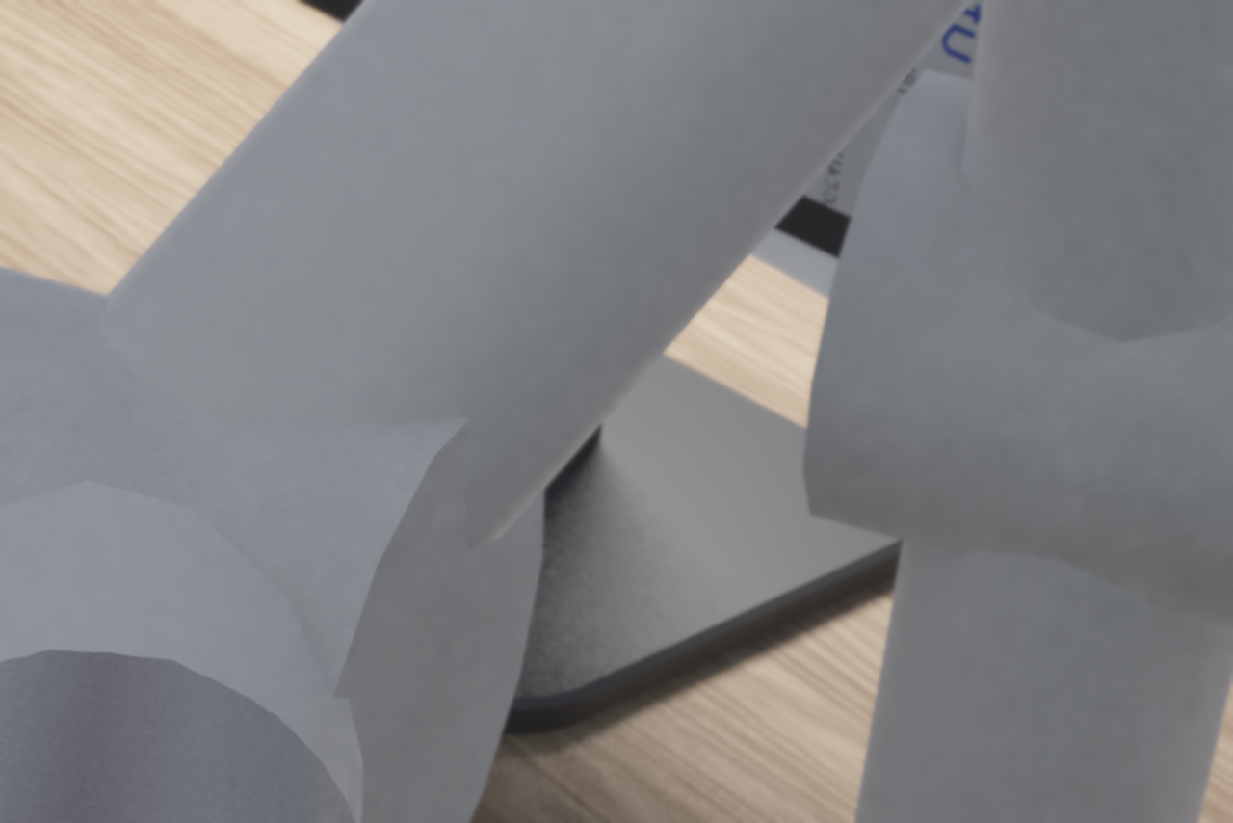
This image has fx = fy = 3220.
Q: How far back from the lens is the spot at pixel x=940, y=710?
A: Approx. 55.2 centimetres.
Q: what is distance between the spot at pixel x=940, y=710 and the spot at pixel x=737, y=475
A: Approx. 28.4 centimetres.
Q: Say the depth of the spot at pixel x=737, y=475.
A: Approx. 83.2 centimetres.
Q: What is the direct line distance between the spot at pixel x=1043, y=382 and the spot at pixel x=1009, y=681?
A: Approx. 6.0 centimetres.
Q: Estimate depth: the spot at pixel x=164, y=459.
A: Approx. 40.1 centimetres.
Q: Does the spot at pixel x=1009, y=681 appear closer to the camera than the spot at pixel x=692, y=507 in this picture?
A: Yes.
